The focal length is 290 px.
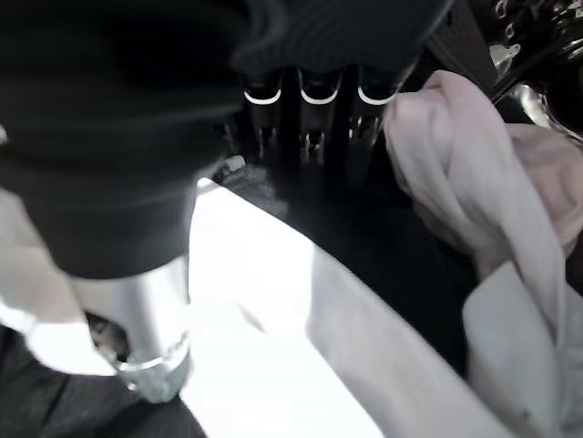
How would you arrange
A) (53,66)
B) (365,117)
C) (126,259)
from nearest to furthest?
1. (53,66)
2. (126,259)
3. (365,117)

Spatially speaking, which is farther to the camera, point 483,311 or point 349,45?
point 483,311

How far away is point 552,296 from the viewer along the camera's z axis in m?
0.10

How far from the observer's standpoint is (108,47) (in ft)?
0.14

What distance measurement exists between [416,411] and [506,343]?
0.04 meters

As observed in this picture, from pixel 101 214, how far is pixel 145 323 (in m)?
0.04

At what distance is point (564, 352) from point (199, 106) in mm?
147

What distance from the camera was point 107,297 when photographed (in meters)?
0.08

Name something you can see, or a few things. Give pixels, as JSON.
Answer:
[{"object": "dark washing machine drum", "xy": [364, 228]}]

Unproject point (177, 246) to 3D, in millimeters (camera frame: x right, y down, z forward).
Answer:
(-26, 4, 75)

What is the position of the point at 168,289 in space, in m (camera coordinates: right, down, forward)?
(-0.031, 0.016, 0.081)

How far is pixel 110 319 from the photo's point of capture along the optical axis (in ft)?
0.26

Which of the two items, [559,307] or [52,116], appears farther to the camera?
[559,307]

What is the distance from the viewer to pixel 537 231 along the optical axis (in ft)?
0.34

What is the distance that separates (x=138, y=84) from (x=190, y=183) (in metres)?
0.02

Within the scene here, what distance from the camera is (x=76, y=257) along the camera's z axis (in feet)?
0.22

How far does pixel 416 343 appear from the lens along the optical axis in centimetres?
10.9

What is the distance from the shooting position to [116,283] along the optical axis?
7.3 centimetres
